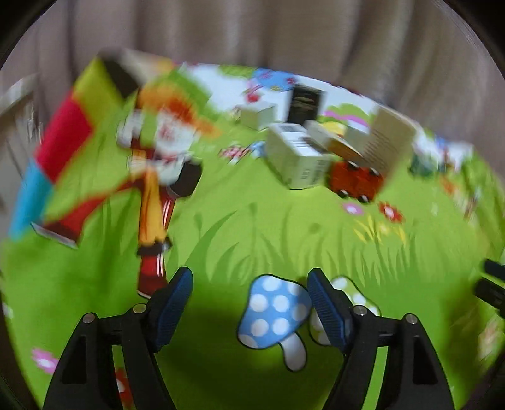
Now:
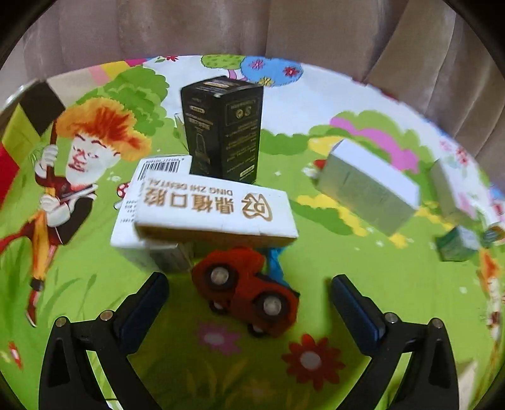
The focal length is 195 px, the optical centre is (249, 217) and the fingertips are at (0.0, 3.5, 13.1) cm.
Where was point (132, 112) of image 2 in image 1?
[194, 100]
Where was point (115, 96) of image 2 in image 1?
[180, 85]
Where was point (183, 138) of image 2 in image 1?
[257, 122]
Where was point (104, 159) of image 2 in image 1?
[189, 133]
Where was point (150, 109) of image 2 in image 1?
[204, 102]
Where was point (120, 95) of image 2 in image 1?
[182, 85]
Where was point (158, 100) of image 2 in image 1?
[207, 96]
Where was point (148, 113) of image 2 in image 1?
[204, 104]
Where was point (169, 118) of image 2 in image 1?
[220, 110]
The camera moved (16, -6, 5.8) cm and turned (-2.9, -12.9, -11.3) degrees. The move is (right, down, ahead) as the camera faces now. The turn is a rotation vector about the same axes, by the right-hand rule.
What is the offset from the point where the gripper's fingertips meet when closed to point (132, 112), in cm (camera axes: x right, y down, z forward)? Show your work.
In image 1: (194, 100)
Lens distortion: too large to triangulate
Depth by eye: about 19.0 cm
Right of the camera: about -15.1 cm
Down from the camera: about -13.6 cm
Offset = (right, down, depth) - fingertips = (-15.1, -13.6, 19.0) - (0.0, 3.5, 13.1) = (-15.1, -17.1, 5.9) cm
Would closing now pinch that exact spot? no
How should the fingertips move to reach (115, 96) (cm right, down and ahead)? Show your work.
In image 1: (180, 85)
Lens distortion: too large to triangulate
Depth by eye: about 16.8 cm
Right of the camera: about -17.0 cm
Down from the camera: about -15.4 cm
Offset = (right, down, depth) - fingertips = (-17.0, -15.4, 16.8) - (0.0, 3.5, 13.1) = (-17.0, -18.9, 3.7) cm
Would closing now pinch that exact spot? no
